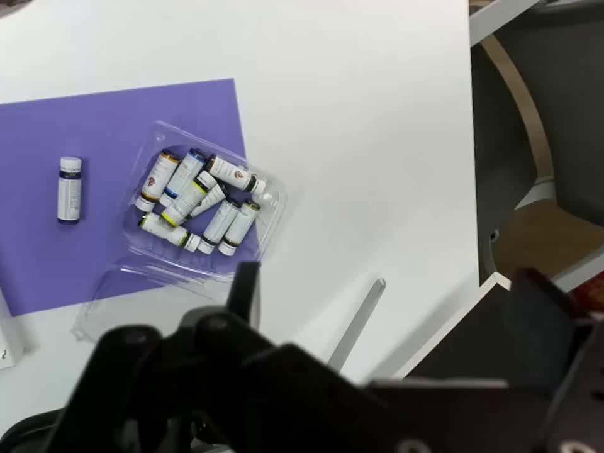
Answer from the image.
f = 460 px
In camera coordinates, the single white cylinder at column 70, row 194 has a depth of 54.1 centimetres.
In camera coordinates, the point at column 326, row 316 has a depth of 72.4 centimetres.
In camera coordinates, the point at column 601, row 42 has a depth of 79.7 centimetres.
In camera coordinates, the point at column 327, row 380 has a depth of 8.7 centimetres.
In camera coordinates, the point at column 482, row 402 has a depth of 9.1 centimetres.
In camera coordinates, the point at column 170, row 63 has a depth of 54.4 centimetres.
